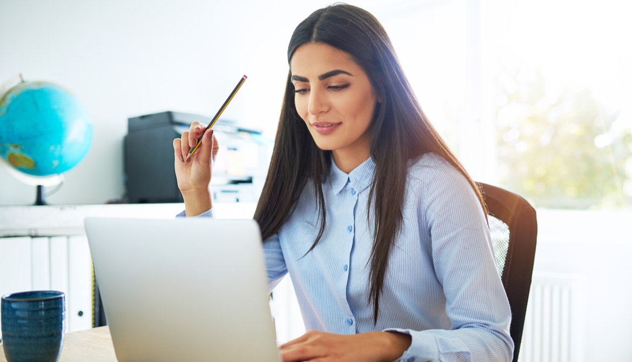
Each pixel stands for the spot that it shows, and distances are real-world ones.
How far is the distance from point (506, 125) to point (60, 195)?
1886 millimetres

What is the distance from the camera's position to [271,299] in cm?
237

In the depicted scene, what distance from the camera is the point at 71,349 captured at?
867 millimetres

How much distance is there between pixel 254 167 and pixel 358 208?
4.09 feet

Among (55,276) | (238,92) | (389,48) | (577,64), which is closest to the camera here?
(389,48)

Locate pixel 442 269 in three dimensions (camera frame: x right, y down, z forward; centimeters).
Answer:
(23, 16, 95)

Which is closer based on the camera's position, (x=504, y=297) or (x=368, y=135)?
(x=504, y=297)

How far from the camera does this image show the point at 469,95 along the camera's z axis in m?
2.38

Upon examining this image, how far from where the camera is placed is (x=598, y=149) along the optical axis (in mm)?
2104

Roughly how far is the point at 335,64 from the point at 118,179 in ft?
4.48

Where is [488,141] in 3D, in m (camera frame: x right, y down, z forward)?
(0.80, -0.18, 2.37)

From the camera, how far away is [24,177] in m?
1.60

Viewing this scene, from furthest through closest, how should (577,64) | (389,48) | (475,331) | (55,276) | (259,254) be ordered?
(577,64), (55,276), (389,48), (475,331), (259,254)

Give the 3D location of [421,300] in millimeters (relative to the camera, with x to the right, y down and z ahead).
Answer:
(206, 234, 1004)

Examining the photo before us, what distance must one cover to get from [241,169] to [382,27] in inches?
48.9

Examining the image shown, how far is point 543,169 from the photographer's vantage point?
2.23 metres

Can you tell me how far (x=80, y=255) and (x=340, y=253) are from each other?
0.93 meters

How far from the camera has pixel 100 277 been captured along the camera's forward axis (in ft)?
2.34

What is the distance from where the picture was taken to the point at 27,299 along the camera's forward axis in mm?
679

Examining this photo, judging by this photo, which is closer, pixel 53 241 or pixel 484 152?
pixel 53 241

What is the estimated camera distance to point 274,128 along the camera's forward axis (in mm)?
2959

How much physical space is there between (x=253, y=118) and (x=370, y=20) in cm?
183

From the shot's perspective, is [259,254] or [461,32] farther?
[461,32]
